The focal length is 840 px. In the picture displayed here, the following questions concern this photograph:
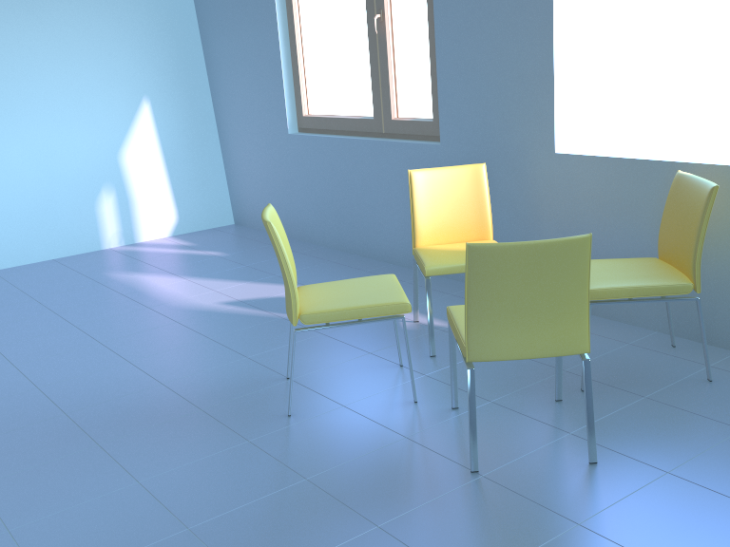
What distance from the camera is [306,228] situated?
556 centimetres

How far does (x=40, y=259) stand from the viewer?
18.5ft

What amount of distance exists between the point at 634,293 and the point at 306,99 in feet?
10.0

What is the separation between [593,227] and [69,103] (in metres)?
3.69

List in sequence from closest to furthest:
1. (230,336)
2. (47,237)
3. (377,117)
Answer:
1. (230,336)
2. (377,117)
3. (47,237)

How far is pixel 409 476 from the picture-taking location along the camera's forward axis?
2.50 m

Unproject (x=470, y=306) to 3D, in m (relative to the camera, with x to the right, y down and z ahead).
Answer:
(0.30, 0.09, 2.39)

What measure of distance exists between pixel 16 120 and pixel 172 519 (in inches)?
154

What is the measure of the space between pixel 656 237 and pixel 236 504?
201 centimetres

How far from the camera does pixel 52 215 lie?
5.63 meters

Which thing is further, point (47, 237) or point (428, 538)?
point (47, 237)

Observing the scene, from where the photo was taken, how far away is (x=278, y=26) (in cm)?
531

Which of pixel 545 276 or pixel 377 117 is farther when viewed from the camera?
pixel 377 117

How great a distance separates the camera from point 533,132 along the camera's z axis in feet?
12.5

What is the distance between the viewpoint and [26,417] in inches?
123

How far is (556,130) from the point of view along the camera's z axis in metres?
3.72

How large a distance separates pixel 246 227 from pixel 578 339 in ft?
13.5

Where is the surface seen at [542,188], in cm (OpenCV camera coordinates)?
(81, -39, 384)

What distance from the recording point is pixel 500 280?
2.34 m

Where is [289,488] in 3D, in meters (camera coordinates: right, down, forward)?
(-0.22, 0.64, 2.48)

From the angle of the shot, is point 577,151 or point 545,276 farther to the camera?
point 577,151

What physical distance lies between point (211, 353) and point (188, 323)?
1.61 feet

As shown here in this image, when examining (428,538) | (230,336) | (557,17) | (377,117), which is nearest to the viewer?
(428,538)
